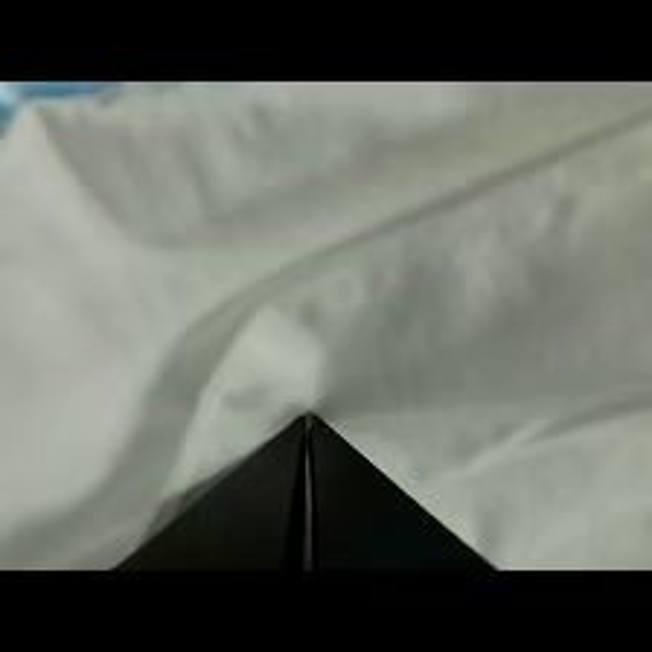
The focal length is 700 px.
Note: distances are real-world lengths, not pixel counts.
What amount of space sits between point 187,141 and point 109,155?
0.018 m

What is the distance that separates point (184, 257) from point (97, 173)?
0.090ft

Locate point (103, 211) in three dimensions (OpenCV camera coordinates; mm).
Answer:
(-44, -28, 152)

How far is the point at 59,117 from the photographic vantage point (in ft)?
0.474

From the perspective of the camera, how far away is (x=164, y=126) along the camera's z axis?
156 millimetres

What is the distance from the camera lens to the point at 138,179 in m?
0.155

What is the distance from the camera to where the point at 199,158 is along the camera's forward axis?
0.161 metres

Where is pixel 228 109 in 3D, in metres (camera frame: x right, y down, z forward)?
(-0.017, -0.053, 0.163)

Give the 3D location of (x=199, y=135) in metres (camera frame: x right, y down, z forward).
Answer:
(-0.024, -0.046, 0.160)

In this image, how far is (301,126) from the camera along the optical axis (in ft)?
0.570

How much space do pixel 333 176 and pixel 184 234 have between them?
43mm

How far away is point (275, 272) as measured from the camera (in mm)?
179

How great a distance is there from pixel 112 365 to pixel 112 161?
0.149ft

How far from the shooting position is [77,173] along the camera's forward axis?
14.8 centimetres

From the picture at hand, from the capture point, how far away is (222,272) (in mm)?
171

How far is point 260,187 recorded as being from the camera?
171 mm

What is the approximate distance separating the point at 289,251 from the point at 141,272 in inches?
1.56
